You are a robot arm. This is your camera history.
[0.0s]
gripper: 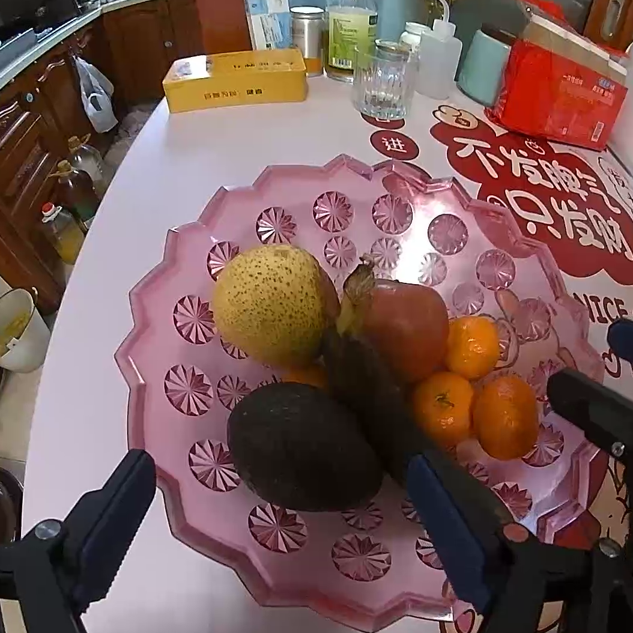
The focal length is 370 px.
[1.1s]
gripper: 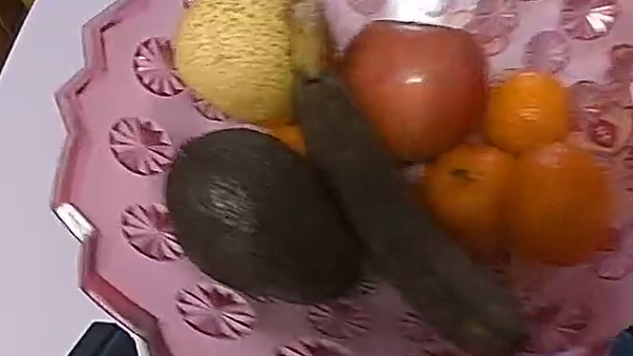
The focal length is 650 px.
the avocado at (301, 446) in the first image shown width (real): 2.2 inches.
